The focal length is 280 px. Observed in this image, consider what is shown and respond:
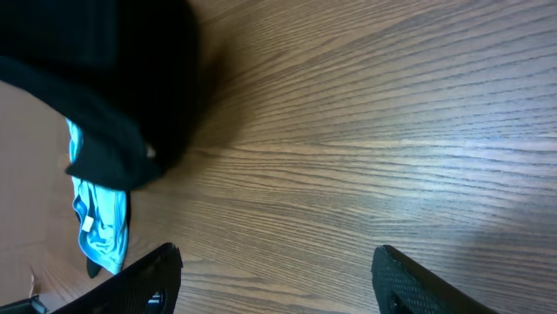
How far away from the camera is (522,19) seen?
0.718 ft

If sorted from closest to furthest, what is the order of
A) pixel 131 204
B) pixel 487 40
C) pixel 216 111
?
pixel 487 40, pixel 216 111, pixel 131 204

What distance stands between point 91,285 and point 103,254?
122 millimetres

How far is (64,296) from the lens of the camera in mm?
704

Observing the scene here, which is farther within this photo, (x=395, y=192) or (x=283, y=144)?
(x=283, y=144)

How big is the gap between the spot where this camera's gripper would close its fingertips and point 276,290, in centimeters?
26.4

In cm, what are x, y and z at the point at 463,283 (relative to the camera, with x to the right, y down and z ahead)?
(15.0, 10.2, 22.4)

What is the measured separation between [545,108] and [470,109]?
45 mm

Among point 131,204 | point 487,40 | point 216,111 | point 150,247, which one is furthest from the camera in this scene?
point 131,204

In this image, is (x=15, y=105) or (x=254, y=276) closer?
(x=254, y=276)

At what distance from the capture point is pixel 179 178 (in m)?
0.463

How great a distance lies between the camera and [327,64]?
1.047ft

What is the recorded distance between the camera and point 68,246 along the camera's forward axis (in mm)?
724

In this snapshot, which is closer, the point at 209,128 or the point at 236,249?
the point at 236,249

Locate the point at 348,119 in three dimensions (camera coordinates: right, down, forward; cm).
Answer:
(7.6, -3.8, 29.7)

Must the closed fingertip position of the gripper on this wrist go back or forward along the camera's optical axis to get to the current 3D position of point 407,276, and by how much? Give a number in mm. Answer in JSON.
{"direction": "back", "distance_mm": 24}

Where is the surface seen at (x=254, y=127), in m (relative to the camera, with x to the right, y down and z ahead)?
(-0.029, -0.037, 0.376)

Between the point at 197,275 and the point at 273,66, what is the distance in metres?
0.315

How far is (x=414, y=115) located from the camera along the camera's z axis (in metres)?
0.259

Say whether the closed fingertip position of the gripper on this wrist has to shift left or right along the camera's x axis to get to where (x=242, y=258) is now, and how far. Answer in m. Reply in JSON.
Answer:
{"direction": "left", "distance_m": 0.043}

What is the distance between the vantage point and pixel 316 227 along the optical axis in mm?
307

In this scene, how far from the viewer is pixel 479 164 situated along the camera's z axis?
0.742 feet

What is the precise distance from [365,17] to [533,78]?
16.0 cm

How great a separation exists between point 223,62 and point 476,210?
1.201 feet

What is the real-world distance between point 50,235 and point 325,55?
0.933m

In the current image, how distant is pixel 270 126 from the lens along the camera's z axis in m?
0.360

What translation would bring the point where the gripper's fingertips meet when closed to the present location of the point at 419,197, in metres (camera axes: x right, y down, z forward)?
(0.128, 0.002, 0.154)
